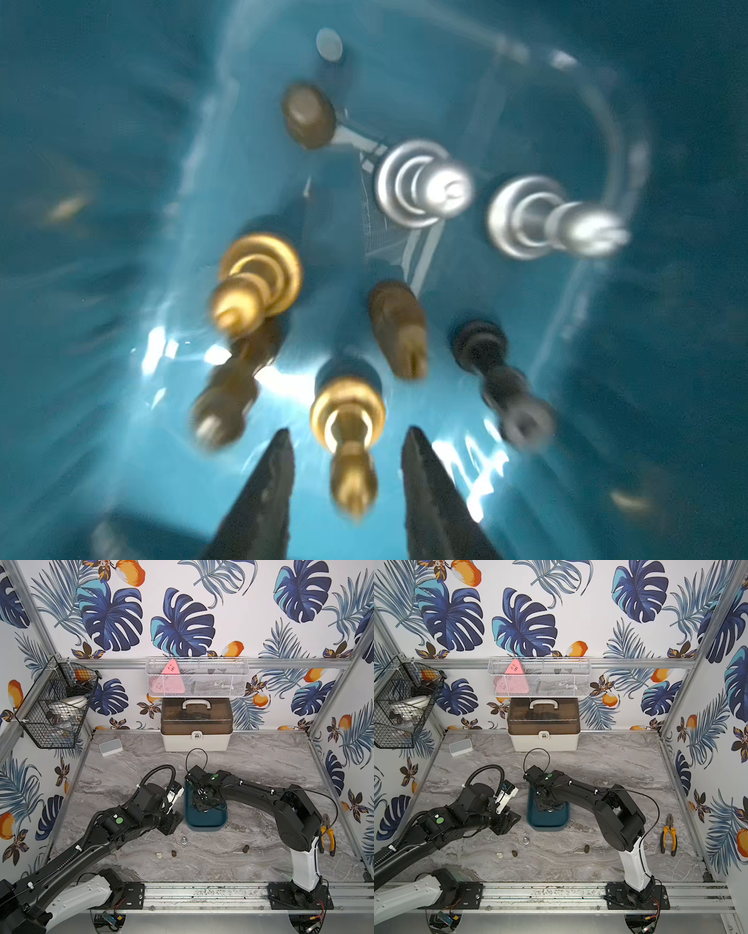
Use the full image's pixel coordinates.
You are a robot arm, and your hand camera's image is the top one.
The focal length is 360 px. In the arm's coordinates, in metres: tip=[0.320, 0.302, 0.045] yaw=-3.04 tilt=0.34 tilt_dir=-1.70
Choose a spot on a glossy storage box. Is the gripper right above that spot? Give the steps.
Glossy storage box: pixel (718, 98)
Spot straight below the gripper: (351, 412)
Offset right in the image: about 0.094 m
Offset up in the image: about 0.086 m
Image right, in the arm's axes = (cos(yaw), sin(yaw)) = (cos(-3.04), sin(-3.04)) = (-0.995, -0.101)
Image up, in the arm's axes = (-sin(yaw), cos(yaw)) = (0.101, -0.995)
Move = offset right * image right + offset up * image up = 0.094 * (-0.995, -0.101) + 0.086 * (0.101, -0.995) = (-0.085, -0.095) m
New position = tip + move = (0.320, 0.302) + (-0.085, -0.095) = (0.235, 0.207) m
Distance to move = sqrt((-0.085)^2 + (-0.095)^2) = 0.127 m
Lined up (within 0.02 m)? 0.127 >= 0.02, so no
